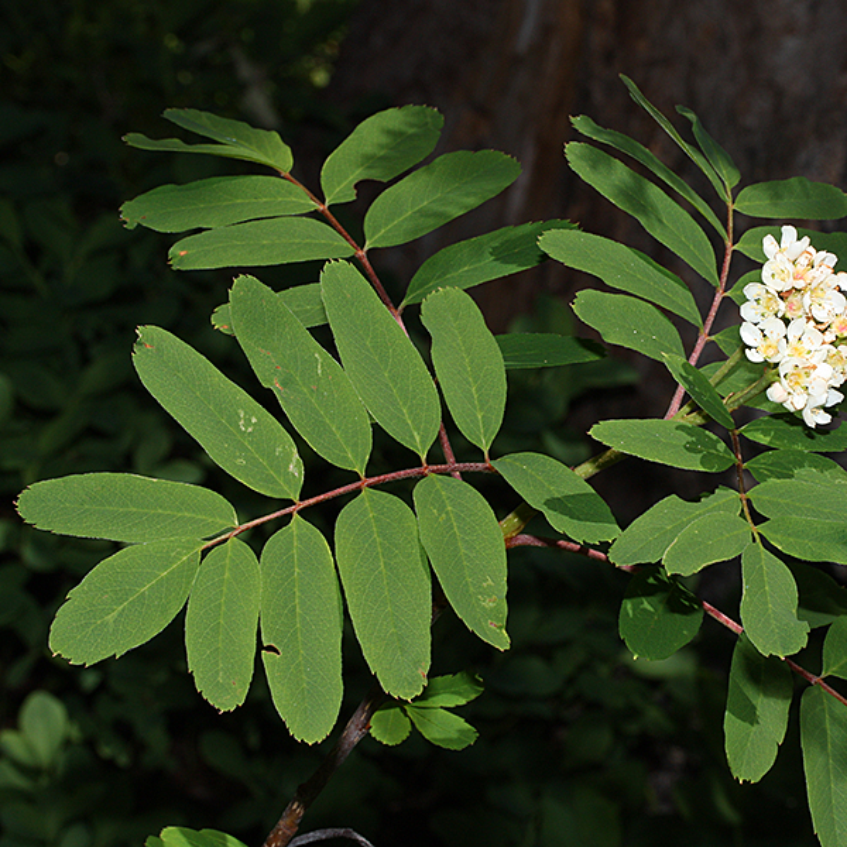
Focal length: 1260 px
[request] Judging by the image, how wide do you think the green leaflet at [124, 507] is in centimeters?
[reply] 1.3 cm
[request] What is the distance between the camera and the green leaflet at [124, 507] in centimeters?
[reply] 23.5 cm
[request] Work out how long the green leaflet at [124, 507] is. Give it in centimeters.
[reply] 4.1 cm
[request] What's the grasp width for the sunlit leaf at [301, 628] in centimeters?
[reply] 1.5 cm
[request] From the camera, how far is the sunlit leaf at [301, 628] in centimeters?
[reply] 23.1 cm
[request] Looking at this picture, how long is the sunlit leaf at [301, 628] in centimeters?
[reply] 4.1 cm
